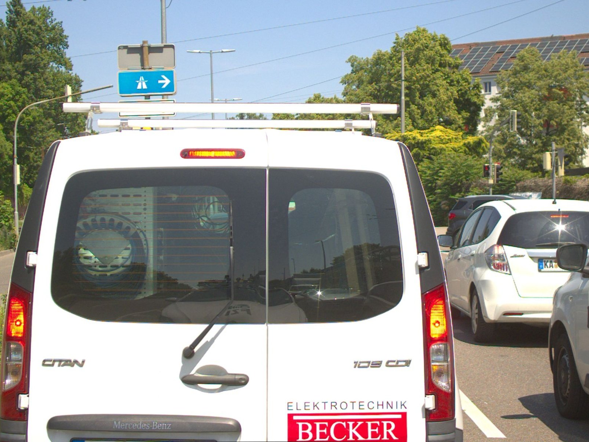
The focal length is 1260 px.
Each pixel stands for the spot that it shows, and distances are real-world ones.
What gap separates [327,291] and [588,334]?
14.2ft

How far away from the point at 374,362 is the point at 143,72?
2229 cm

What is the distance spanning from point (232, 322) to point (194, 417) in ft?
1.19

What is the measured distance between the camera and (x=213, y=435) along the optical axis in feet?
14.4

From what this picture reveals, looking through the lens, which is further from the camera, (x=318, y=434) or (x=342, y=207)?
(x=342, y=207)

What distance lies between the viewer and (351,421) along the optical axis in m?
4.41

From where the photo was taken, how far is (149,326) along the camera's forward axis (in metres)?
4.40

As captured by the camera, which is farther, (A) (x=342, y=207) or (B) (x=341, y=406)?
(A) (x=342, y=207)

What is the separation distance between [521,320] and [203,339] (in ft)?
29.0

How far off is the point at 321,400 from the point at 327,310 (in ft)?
1.04

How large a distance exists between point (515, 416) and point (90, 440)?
206 inches

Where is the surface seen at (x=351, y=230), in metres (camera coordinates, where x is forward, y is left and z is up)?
(4.76, -0.21, -0.04)

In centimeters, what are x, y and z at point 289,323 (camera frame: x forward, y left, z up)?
(434, 2, -35)

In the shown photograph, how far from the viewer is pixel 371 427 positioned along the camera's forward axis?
14.4 ft

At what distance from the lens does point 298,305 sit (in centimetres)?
442

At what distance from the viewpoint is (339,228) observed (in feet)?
16.4

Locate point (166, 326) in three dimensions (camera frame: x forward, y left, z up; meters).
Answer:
(4.36, 0.44, -0.36)

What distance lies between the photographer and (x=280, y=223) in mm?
4379

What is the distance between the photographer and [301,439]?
14.4 ft

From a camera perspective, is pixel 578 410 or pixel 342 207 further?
pixel 578 410

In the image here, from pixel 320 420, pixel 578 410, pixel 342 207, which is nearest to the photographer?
pixel 320 420

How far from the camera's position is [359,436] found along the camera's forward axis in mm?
4383

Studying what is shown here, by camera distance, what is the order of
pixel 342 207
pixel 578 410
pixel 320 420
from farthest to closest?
pixel 578 410 > pixel 342 207 > pixel 320 420
